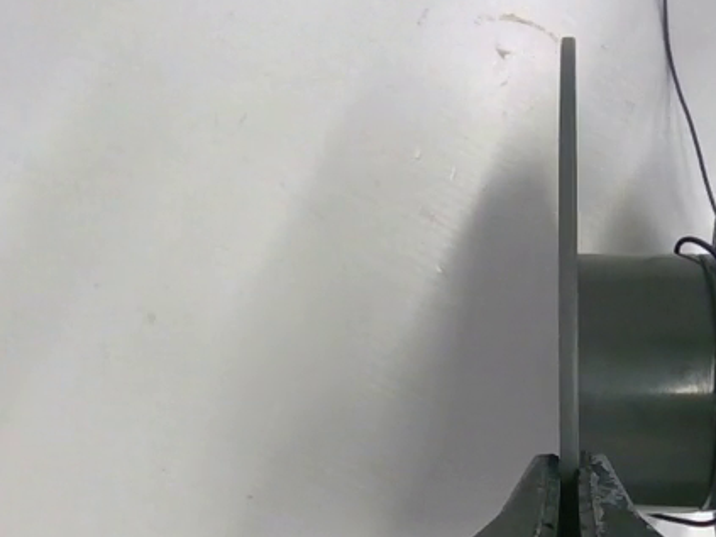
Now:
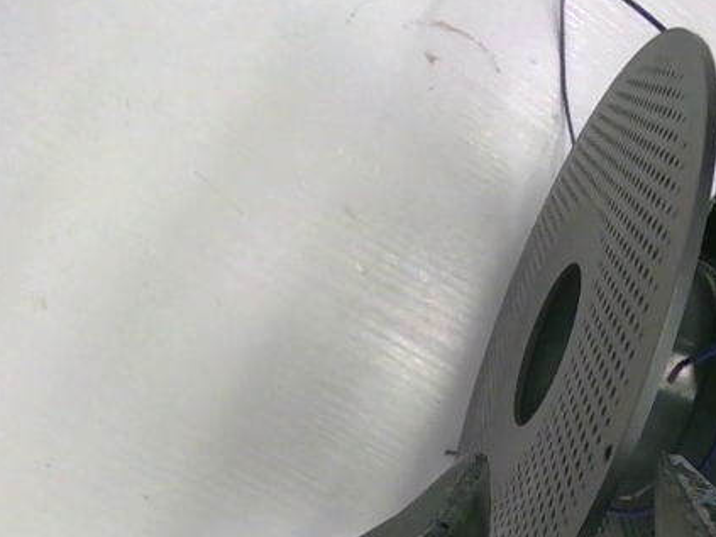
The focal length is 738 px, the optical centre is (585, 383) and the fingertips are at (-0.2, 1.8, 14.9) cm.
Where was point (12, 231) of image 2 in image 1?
[120, 251]
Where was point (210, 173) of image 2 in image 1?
[294, 184]
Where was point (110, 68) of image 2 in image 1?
[198, 88]
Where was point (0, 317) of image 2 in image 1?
[115, 333]
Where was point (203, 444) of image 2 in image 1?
[295, 444]
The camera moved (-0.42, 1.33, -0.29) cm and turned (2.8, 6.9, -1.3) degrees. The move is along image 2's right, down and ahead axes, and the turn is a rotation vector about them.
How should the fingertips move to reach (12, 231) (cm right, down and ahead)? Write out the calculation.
Same point in image 1: (120, 251)
Lens distortion: small
Without the rotation = (120, 251) rotated by (-2.8, -6.9, 1.3) degrees = (-7, 265)
Disparity in y = 265 - 231 = 34 px
Pixels from centre = 265 - 383 = -118 px
Depth = (focal length * move down - pixels from centre * move ahead) / disparity = (738 * 1.33 - (-118) * (-0.29)) / 34 = (981.54 - 34.22) / 34 = 947.32 / 34 = 27.9 cm
Right of the camera ≈ -22.1 cm
Down from the camera ≈ -5.9 cm
Offset = (right, down, depth) - fingertips = (-22.1, -5.9, 27.9) - (-0.2, 1.8, 14.9) = (-21.9, -7.7, 13.0) cm
If I closed now, would that point be between the fingertips? no
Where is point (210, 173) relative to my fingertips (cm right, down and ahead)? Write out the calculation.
Same point in image 1: (294, 184)
Lens distortion: small
Without the rotation = (294, 184) rotated by (-2.8, -6.9, 1.3) degrees = (195, 204)
Disparity in y = 204 - 173 = 31 px
Pixels from centre = 204 - 383 = -179 px
Depth = (focal length * move down - pixels from centre * move ahead) / disparity = (738 * 1.33 - (-179) * (-0.29)) / 31 = (981.54 - 51.91) / 31 = 929.63 / 31 = 30.0 cm
Right of the camera ≈ -15.4 cm
Down from the camera ≈ -8.6 cm
Offset = (right, down, depth) - fingertips = (-15.4, -8.6, 30.0) - (-0.2, 1.8, 14.9) = (-15.2, -10.4, 15.1) cm
If I closed now, would that point be between the fingertips? no
